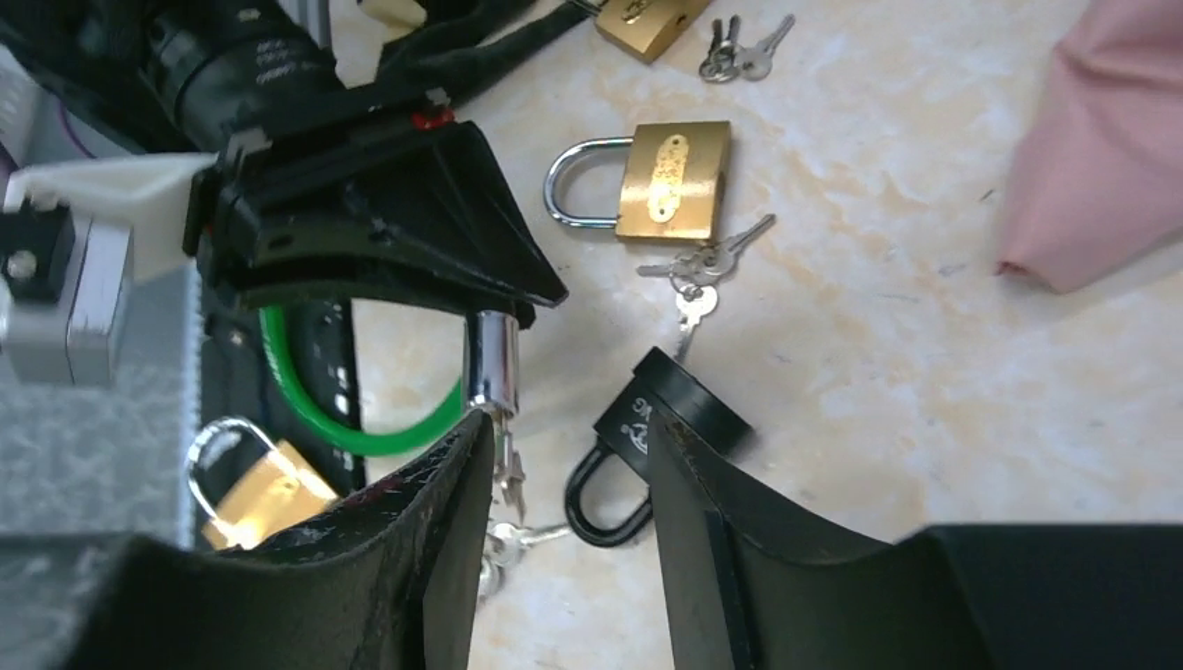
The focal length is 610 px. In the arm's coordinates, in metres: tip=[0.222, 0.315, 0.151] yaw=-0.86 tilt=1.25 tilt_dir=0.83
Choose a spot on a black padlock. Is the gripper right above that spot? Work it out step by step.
Black padlock: pixel (663, 391)
Where the gripper would land: (683, 486)
Error right in the image ~ -0.001 m
Error up in the image ~ 0.037 m
Image right, in the arm's axes = (cos(yaw), sin(yaw)) = (cos(-0.86), sin(-0.86)) = (0.652, -0.758)
Image up, in the arm's axes = (-sin(yaw), cos(yaw)) = (0.758, 0.652)
Move = error right * image right + error up * image up = -0.001 * (0.652, -0.758) + 0.037 * (0.758, 0.652) = (0.027, 0.025) m
New position = tip + move = (0.222, 0.315) + (0.027, 0.025) = (0.249, 0.340) m
Distance to move = sqrt(0.027**2 + 0.025**2) = 0.037 m
Lined up (within 0.02 m)? 0.037 >= 0.02, so no
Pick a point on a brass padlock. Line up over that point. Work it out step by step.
Brass padlock: pixel (680, 152)
Where the gripper would land: (683, 486)
Error right in the image ~ 0.011 m
Error up in the image ~ 0.162 m
Image right, in the arm's axes = (cos(yaw), sin(yaw)) = (cos(-0.86), sin(-0.86)) = (0.652, -0.758)
Image up, in the arm's axes = (-sin(yaw), cos(yaw)) = (0.758, 0.652)
Move = error right * image right + error up * image up = 0.011 * (0.652, -0.758) + 0.162 * (0.758, 0.652) = (0.130, 0.097) m
New position = tip + move = (0.222, 0.315) + (0.130, 0.097) = (0.352, 0.412) m
Distance to move = sqrt(0.130**2 + 0.097**2) = 0.162 m
Already lined up (within 0.02 m)? 0.162 >= 0.02, so no
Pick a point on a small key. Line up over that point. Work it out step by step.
Small key: pixel (701, 306)
Where the gripper would land: (683, 486)
Error right in the image ~ 0.014 m
Error up in the image ~ 0.085 m
Image right, in the arm's axes = (cos(yaw), sin(yaw)) = (cos(-0.86), sin(-0.86)) = (0.652, -0.758)
Image up, in the arm's axes = (-sin(yaw), cos(yaw)) = (0.758, 0.652)
Move = error right * image right + error up * image up = 0.014 * (0.652, -0.758) + 0.085 * (0.758, 0.652) = (0.074, 0.045) m
New position = tip + move = (0.222, 0.315) + (0.074, 0.045) = (0.296, 0.360) m
Distance to move = sqrt(0.074**2 + 0.045**2) = 0.087 m
Already lined up (within 0.02 m)? 0.087 >= 0.02, so no
